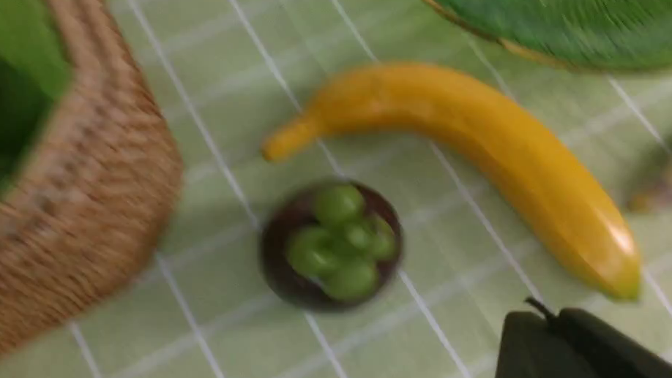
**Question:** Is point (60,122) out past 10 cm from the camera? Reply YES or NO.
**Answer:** YES.

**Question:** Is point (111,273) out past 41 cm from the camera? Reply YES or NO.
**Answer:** NO.

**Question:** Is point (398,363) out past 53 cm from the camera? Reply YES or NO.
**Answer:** NO.

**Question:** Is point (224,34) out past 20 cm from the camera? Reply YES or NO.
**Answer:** YES.

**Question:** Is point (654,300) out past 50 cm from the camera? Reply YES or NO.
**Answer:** NO.

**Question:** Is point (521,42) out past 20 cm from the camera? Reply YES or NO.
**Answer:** YES.

